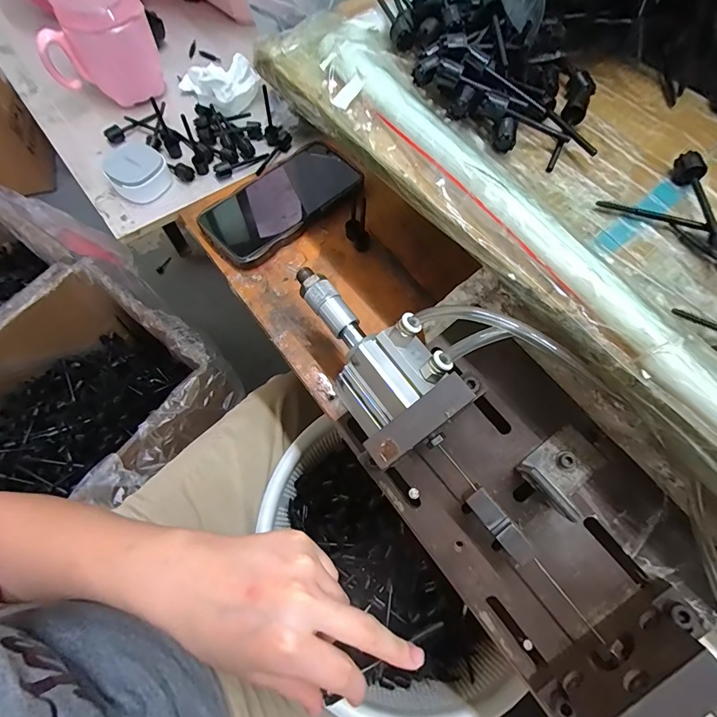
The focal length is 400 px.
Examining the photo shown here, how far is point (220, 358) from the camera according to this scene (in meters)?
0.640

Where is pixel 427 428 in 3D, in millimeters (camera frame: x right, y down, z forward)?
(40, 41, 232)

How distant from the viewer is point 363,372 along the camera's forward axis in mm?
264

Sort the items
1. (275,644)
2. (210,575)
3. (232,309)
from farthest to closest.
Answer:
(232,309) → (210,575) → (275,644)

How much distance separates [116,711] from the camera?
0.890 ft

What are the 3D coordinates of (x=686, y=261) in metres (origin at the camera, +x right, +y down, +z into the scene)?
(0.198, -0.059, 0.241)

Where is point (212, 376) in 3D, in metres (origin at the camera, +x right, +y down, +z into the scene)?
(-0.229, 0.029, 0.625)

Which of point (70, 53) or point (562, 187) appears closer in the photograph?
point (562, 187)

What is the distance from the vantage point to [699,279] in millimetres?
237

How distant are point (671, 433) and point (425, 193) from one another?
0.195m

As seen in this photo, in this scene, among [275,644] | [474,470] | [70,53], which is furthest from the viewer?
[70,53]

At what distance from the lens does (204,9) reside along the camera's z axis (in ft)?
1.817

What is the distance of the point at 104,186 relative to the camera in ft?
1.371

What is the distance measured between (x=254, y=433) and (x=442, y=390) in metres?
0.326

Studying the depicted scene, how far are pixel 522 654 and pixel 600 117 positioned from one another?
0.373 metres

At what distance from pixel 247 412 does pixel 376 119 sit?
0.372 meters

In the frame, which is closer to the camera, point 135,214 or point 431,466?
point 431,466

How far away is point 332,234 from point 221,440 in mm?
279

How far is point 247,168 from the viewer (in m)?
0.434

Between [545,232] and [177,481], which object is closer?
[545,232]

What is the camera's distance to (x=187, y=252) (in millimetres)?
1213

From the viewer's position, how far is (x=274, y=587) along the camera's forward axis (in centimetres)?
21.1

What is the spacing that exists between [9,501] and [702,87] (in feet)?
1.961
